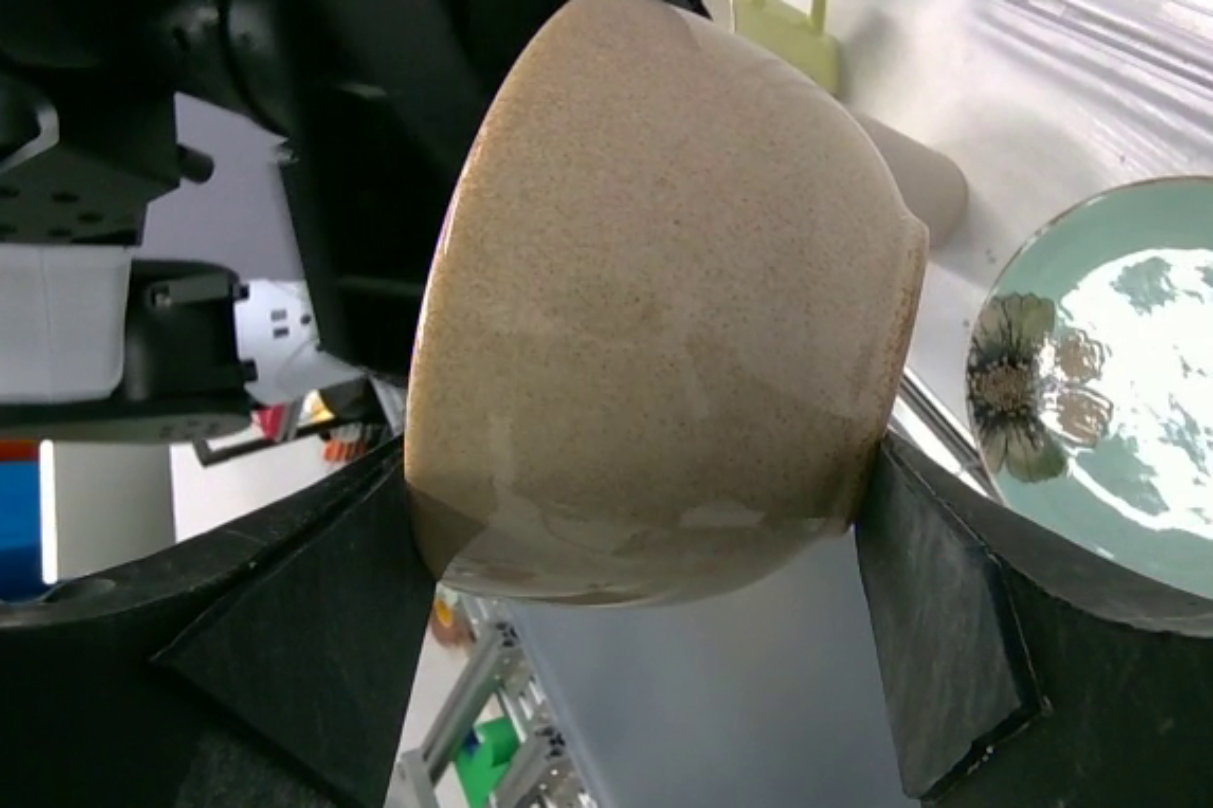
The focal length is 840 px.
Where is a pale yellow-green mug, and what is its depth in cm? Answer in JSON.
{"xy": [794, 32], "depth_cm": 50.4}
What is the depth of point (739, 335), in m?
0.116
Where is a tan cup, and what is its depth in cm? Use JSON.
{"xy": [672, 297], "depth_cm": 11.3}
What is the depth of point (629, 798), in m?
0.712
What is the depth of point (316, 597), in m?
0.093
